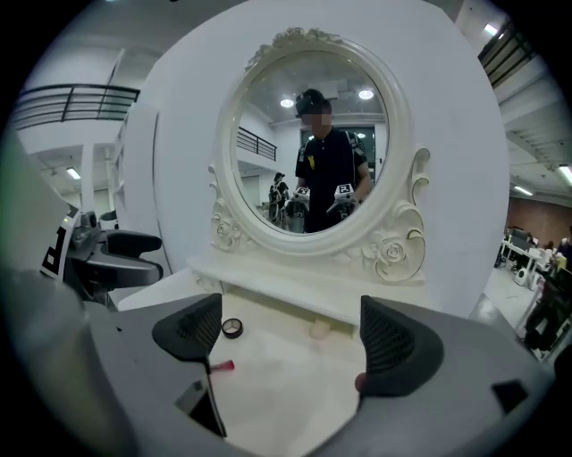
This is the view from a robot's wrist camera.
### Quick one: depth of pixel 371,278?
roughly 296 millimeters

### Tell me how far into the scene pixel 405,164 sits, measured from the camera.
roughly 210 millimeters

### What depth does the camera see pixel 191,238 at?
roughly 676 millimeters

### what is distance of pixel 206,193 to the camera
roughly 511 millimeters

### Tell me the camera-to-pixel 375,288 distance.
roughly 279 millimeters

